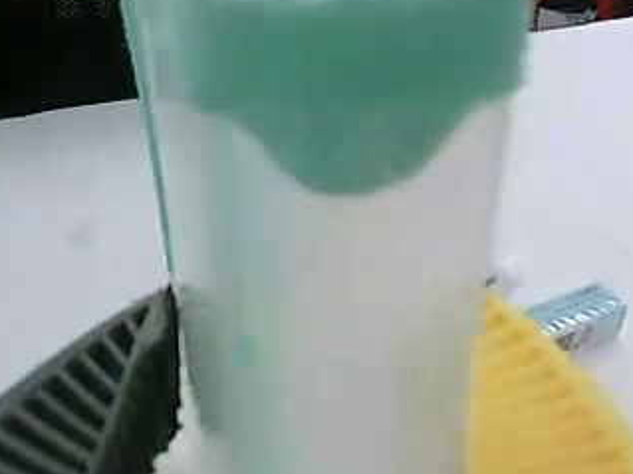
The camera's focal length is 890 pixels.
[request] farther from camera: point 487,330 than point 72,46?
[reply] no
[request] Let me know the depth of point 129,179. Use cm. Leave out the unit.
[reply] 42.2
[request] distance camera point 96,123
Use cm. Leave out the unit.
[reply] 46.2
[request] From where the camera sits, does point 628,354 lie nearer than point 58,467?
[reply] no
